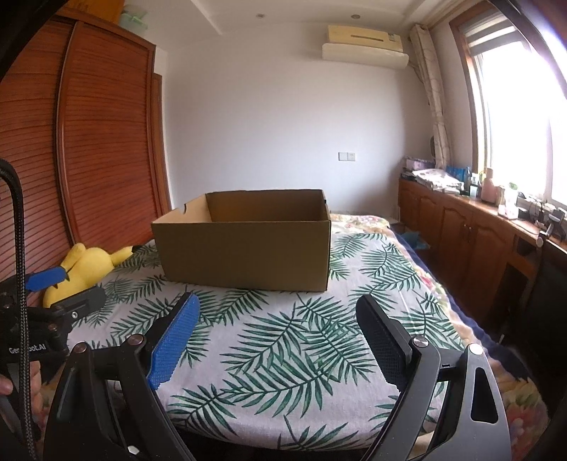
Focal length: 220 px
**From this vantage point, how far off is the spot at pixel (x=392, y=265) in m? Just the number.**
0.40

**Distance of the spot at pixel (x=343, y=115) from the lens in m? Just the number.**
1.84

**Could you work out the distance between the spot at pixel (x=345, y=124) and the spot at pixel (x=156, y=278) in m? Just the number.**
2.10

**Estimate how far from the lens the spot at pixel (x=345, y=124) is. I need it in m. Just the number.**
1.88

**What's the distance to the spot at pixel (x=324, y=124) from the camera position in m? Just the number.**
1.90

